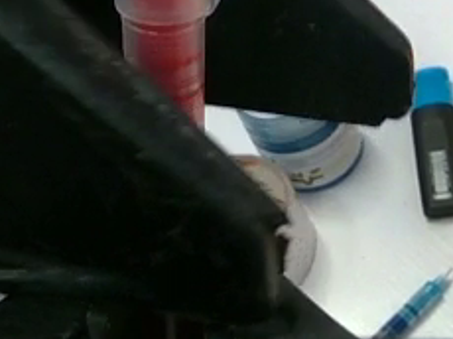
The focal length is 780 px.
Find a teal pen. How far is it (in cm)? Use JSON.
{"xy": [410, 310], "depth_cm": 40.1}
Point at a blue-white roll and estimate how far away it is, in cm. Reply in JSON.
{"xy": [308, 148], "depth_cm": 45.4}
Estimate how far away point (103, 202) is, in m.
0.079
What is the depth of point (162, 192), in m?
0.076
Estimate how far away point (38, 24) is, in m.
0.077
